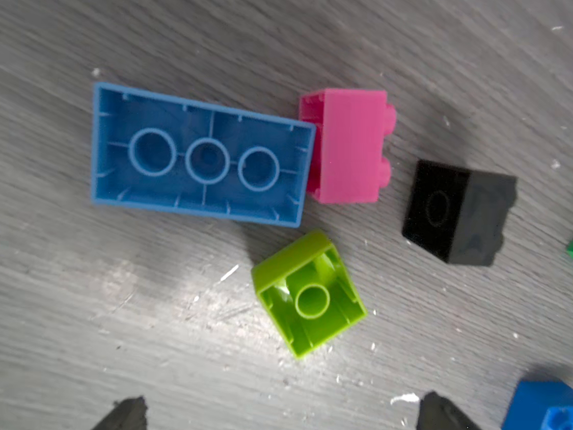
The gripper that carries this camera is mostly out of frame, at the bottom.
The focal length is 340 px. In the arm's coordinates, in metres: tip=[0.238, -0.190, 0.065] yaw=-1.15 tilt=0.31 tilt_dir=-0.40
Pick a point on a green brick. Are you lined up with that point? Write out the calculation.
Green brick: at (305, 289)
Going straight down, the gripper lands at: (249, 318)
Gap right in the picture ≈ 0.017 m
Gap up in the picture ≈ 0.021 m
Picture right, in the arm's axes = (cos(yaw), sin(yaw)) = (cos(-1.15), sin(-1.15)) = (0.408, -0.913)
Picture up, in the arm's axes = (-sin(yaw), cos(yaw)) = (0.913, 0.408)
Move = gap right * picture right + gap up * picture up = 0.017 * (0.408, -0.913) + 0.021 * (0.913, 0.408) = (0.026, -0.007) m
New position = tip + move = (0.238, -0.190) + (0.026, -0.007) = (0.264, -0.197) m
Length of the move = sqrt(0.026^2 + (-0.007)^2) = 0.027 m
Lined up (within 0.02 m)? 0.027 >= 0.02, so no
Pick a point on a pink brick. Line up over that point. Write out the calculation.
Pink brick: at (352, 116)
Going straight down, the gripper lands at: (249, 318)
Gap right in the picture ≈ 0.027 m
Gap up in the picture ≈ 0.077 m
Picture right, in the arm's axes = (cos(yaw), sin(yaw)) = (cos(-1.15), sin(-1.15)) = (0.408, -0.913)
Picture up, in the arm's axes = (-sin(yaw), cos(yaw)) = (0.913, 0.408)
Move = gap right * picture right + gap up * picture up = 0.027 * (0.408, -0.913) + 0.077 * (0.913, 0.408) = (0.081, 0.007) m
New position = tip + move = (0.238, -0.190) + (0.081, 0.007) = (0.319, -0.183) m
Length of the move = sqrt(0.081^2 + 0.007^2) = 0.081 m
Lined up before the move (within 0.02 m)? 0.081 >= 0.02, so no
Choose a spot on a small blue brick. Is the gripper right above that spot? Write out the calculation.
Small blue brick: at (549, 422)
Going straight down, the gripper lands at: (249, 318)
Gap right in the picture ≈ 0.150 m
Gap up in the picture ≈ -0.063 m
Picture right, in the arm's axes = (cos(yaw), sin(yaw)) = (cos(-1.15), sin(-1.15)) = (0.408, -0.913)
Picture up, in the arm's axes = (-sin(yaw), cos(yaw)) = (0.913, 0.408)
Move = gap right * picture right + gap up * picture up = 0.150 * (0.408, -0.913) + (-0.063) * (0.913, 0.408) = (0.004, -0.163) m
New position = tip + move = (0.238, -0.190) + (0.004, -0.163) = (0.242, -0.353) m
Length of the move = sqrt(0.004^2 + (-0.163)^2) = 0.163 m
Lined up (within 0.02 m)? 0.163 >= 0.02, so no
